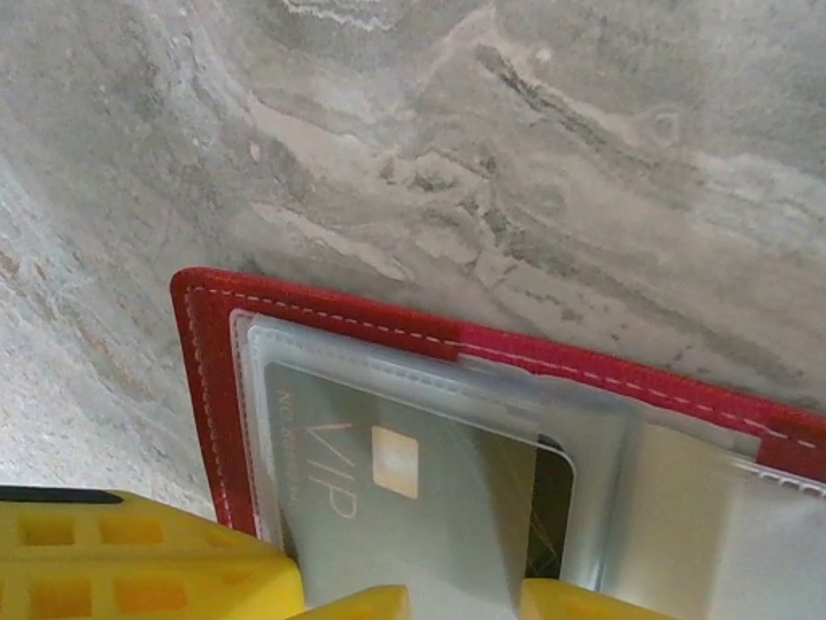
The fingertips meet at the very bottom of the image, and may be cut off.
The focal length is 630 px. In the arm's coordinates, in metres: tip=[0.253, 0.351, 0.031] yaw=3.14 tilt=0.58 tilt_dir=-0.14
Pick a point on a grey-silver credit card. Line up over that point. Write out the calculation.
Grey-silver credit card: pixel (446, 508)
Going straight down, the gripper lands at: (483, 593)
Gap right in the image ≈ -0.006 m
Gap up in the image ≈ 0.014 m
Image right, in the arm's axes = (cos(yaw), sin(yaw)) = (cos(3.14), sin(3.14)) = (-1.000, 0.002)
Image up, in the arm's axes = (-sin(yaw), cos(yaw)) = (-0.002, -1.000)
Move = gap right × image right + gap up × image up = -0.006 × (-1.000, 0.002) + 0.014 × (-0.002, -1.000) = (0.006, -0.014) m
Goal = tip + move = (0.253, 0.351) + (0.006, -0.014) = (0.259, 0.337) m
Length of the move = √(0.006² + (-0.014)²) = 0.015 m
Already lined up (within 0.02 m)? 0.015 < 0.02, so yes
